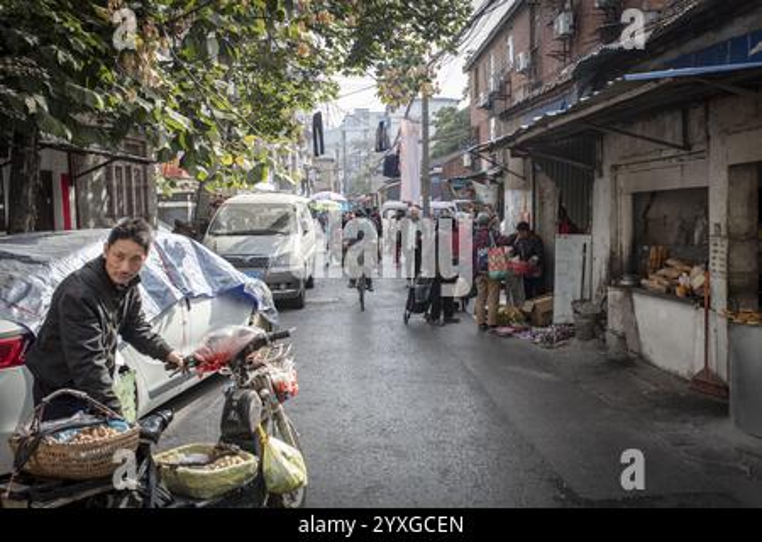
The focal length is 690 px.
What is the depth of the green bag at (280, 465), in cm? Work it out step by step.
Edge pixels: (277, 437), (278, 494)
Physical span: about 30.0 cm
Span in pixels = sqrt((278 - 277)^2 + (494 - 437)^2) = 57 px
Distance from the camera = focal length * physical span / span in pixels = 690 * 30.0 / 57 = 363.2 cm
